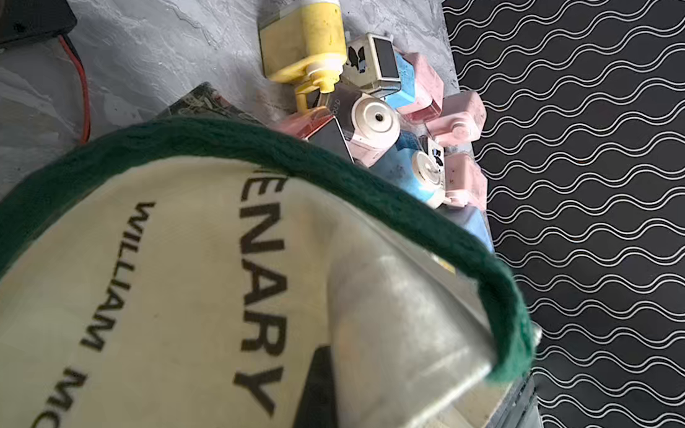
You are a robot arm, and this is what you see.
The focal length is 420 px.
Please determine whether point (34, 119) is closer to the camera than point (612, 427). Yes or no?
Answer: Yes.
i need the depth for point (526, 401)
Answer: 825 mm.
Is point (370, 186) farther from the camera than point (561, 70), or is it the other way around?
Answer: Point (561, 70).
